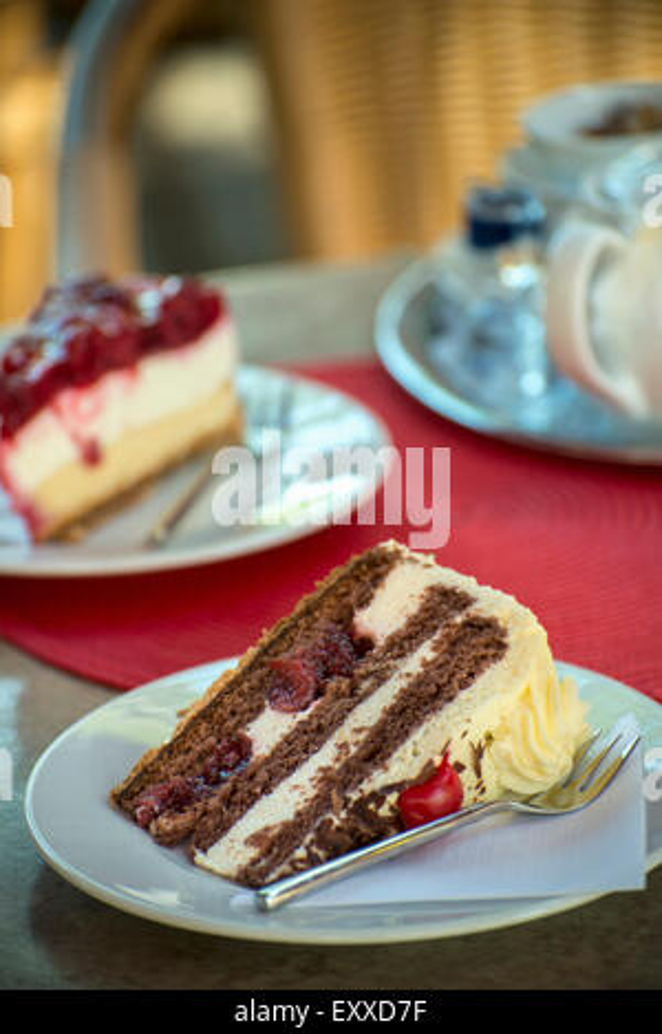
Q: How far do you reckon the red cherry piece near (x=431, y=796) is from the fork handle near (x=369, y=856) (meters)? Number only.
A: 0.035
Q: Answer this for the image: the silver fork near (x=535, y=805) closer to the camera than the spot at (x=407, y=442)? Reply YES or NO.
A: YES
Q: distance camera the spot at (x=263, y=547)
In meters, please. Number only.
A: 0.952
